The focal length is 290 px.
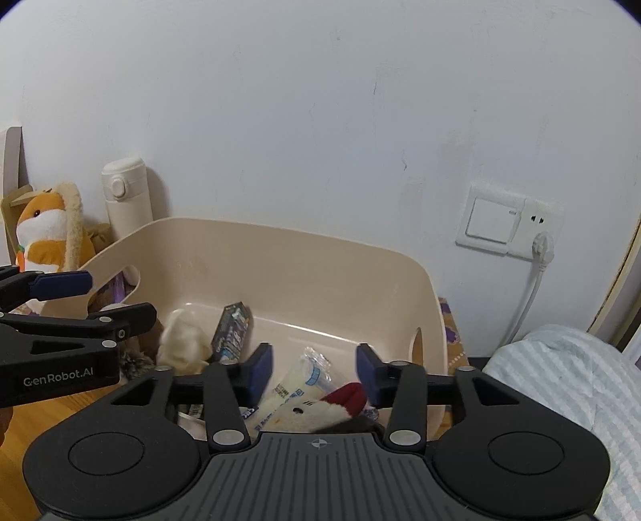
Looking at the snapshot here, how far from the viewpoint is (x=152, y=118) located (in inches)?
12.36

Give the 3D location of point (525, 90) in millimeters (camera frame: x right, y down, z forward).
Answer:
(257, -237, 247)

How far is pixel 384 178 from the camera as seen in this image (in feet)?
1.121

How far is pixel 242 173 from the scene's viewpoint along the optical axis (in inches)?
13.92

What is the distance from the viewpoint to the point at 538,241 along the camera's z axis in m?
0.343

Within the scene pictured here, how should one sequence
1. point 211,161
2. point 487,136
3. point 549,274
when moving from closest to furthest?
point 487,136, point 211,161, point 549,274

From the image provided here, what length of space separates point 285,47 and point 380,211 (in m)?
0.235

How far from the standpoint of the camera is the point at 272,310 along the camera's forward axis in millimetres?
339

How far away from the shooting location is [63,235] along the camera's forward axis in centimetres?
26.3

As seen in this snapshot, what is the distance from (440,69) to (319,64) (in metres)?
0.139

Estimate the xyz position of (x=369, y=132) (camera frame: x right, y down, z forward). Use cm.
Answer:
(5.9, -17.2, 31.3)

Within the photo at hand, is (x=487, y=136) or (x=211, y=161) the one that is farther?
(x=211, y=161)

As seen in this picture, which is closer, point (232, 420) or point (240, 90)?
point (232, 420)

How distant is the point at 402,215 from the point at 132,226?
1.160 feet

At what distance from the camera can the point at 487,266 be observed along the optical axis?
1.274 ft

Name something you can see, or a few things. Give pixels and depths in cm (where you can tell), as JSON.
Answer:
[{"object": "white plug", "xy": [541, 245], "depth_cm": 34.0}, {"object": "striped blue cloth", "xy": [561, 385], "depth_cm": 25.6}, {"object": "dark snack packet", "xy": [234, 333], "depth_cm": 29.4}, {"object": "red hat", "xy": [351, 396]}, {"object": "clear white packet", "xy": [301, 381]}]

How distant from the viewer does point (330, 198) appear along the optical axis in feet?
1.190

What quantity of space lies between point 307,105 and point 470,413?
0.339m
